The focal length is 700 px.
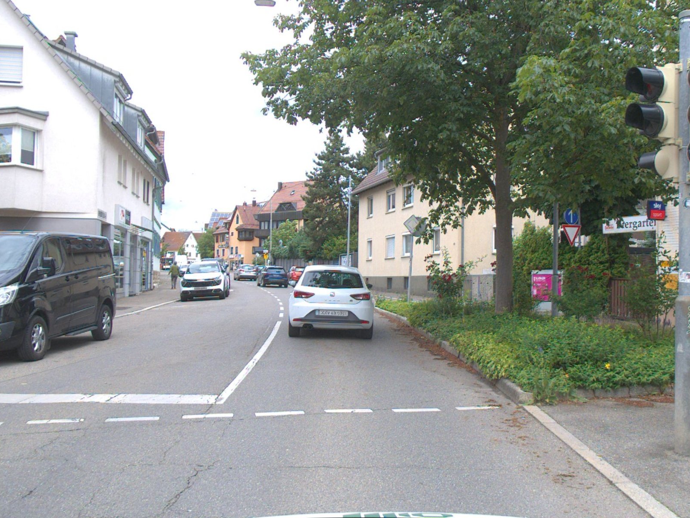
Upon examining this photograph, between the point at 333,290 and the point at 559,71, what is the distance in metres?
5.95

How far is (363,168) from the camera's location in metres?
58.5

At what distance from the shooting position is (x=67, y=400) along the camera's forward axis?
7508 millimetres

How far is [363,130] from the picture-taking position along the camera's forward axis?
1360 centimetres

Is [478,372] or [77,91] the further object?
[77,91]

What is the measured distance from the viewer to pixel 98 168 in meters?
24.8

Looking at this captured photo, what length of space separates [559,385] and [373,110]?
8243 mm

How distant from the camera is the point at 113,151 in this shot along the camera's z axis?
89.0ft

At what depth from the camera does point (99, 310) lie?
43.3ft

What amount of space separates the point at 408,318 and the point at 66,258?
889cm

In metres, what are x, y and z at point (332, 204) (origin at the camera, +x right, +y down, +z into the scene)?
(-1.03, -4.39, 58.90)

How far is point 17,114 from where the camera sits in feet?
77.2

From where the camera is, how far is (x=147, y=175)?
36.1m

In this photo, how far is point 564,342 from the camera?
7.84 m

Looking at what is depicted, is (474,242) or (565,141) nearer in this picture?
(565,141)

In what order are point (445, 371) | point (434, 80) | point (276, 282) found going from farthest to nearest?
point (276, 282) → point (434, 80) → point (445, 371)

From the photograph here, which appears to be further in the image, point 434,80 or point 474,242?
point 474,242

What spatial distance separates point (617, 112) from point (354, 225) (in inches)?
1956

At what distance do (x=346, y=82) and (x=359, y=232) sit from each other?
45532 millimetres

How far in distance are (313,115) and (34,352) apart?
7.75m

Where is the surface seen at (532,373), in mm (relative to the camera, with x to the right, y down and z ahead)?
(2108, 1227, 7784)

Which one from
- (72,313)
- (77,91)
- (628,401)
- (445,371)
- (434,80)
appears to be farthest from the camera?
(77,91)

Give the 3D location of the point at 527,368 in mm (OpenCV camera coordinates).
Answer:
(2136, 1218, 8111)
